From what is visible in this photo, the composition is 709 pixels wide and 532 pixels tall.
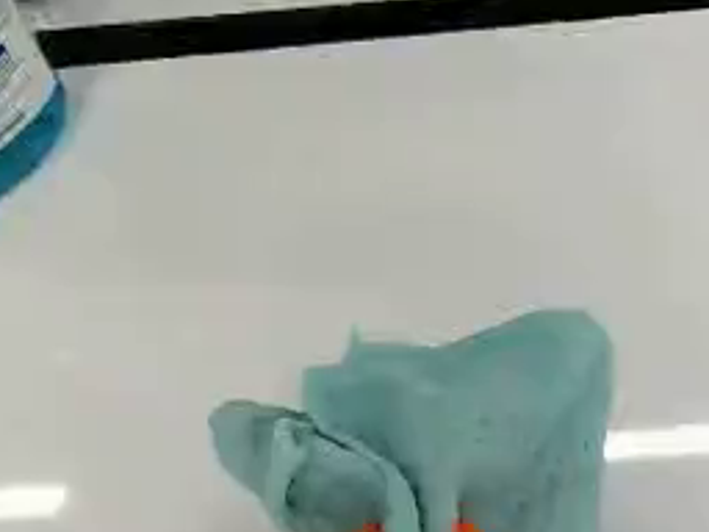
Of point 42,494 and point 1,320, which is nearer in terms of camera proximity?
point 42,494

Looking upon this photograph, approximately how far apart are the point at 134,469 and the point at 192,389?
43mm

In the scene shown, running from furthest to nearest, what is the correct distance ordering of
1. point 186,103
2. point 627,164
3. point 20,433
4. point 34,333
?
point 186,103 > point 627,164 > point 34,333 > point 20,433

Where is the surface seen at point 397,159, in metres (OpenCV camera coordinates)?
(0.024, -0.054, 0.376)

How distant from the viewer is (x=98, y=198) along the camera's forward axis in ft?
1.220

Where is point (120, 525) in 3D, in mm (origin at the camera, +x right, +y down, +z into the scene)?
(-94, 102, 256)

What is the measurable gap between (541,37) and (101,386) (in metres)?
0.320

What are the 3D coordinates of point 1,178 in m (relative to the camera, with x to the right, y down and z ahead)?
(-0.178, -0.040, 0.372)

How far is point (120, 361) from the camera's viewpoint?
1.007 ft

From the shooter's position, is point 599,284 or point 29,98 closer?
point 599,284

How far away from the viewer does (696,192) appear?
1.143 feet

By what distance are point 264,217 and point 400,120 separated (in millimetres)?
97

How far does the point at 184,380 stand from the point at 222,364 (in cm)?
1.8

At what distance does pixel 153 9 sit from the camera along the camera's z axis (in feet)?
1.518

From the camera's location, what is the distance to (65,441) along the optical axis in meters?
0.282

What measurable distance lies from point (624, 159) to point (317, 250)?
17.1cm

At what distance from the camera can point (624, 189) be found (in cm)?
35.3

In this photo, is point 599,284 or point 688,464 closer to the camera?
point 688,464

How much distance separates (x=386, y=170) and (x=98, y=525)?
0.224m

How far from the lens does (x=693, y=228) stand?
33.4 cm

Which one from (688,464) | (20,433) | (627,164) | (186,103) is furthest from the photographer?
(186,103)

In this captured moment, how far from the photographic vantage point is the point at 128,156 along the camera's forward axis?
39.0cm

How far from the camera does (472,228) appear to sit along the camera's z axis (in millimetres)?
343
